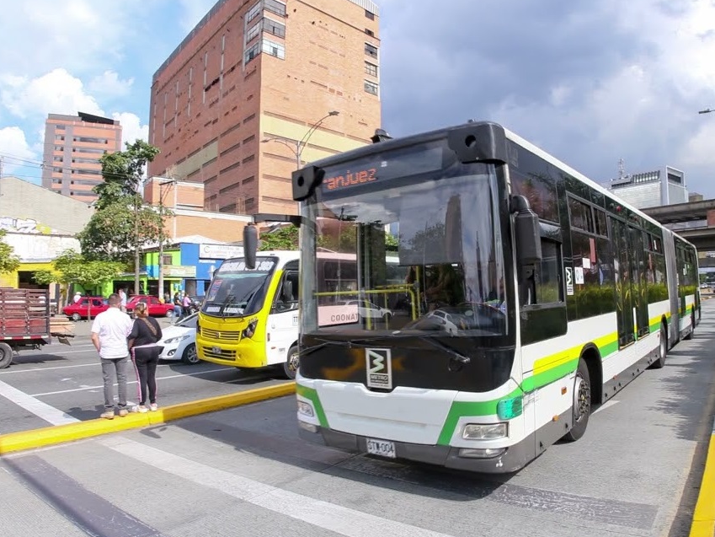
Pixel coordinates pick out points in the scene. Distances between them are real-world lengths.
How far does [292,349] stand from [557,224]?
6.65m

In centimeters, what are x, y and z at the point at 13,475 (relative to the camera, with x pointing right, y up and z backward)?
(-354, -213, -553)

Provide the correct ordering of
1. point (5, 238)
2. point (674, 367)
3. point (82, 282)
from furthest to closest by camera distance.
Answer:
point (5, 238) → point (82, 282) → point (674, 367)

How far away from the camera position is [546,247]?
5.35m

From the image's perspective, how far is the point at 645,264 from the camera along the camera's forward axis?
1002cm

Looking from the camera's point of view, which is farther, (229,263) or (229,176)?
(229,176)

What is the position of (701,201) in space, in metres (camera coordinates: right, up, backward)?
(38.37, 7.43, -62.20)

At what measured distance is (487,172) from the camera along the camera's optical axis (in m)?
4.58

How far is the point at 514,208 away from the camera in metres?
4.56

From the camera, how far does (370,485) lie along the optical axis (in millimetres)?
5191

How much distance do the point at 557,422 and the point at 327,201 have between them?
3140 mm

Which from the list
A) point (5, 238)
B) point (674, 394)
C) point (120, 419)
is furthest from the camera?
point (5, 238)

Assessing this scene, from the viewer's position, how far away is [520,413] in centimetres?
456

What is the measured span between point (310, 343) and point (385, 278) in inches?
38.4

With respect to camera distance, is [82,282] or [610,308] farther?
[82,282]

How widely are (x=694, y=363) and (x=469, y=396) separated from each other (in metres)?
10.4

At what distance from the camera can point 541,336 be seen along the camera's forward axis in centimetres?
496

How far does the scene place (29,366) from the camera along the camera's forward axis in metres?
13.9

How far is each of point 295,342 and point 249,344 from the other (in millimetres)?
1150

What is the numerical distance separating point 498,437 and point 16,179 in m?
64.4

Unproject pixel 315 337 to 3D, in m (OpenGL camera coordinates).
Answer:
(-0.41, -0.67, -5.32)

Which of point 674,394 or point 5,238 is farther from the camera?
point 5,238

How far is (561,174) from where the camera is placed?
6146 millimetres
